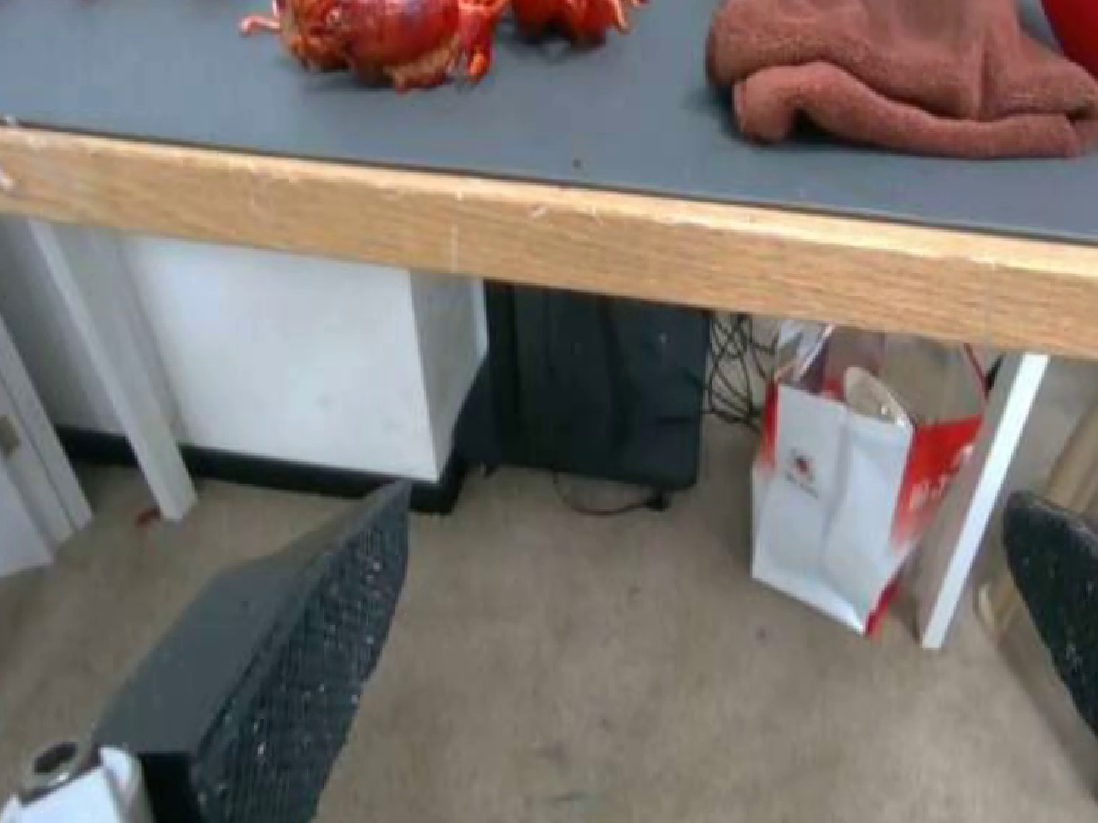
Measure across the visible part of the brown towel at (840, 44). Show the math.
Real span ~ 13.3 cm
Edges: (710, 34), (1076, 64)
Apparent span = sqrt((1076 - 710)**2 + (64 - 34)**2) = 367 px
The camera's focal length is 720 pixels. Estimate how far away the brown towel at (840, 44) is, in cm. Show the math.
Depth = focal length * real span / apparent span = 720 * 13.3 / 367 = 26.1 cm
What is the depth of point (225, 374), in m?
1.192
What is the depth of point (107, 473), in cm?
130.4
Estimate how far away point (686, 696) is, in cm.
107.9
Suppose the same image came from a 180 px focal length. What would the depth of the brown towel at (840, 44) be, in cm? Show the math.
Depth = focal length * real span / apparent span = 180 * 13.3 / 367 = 6.5 cm
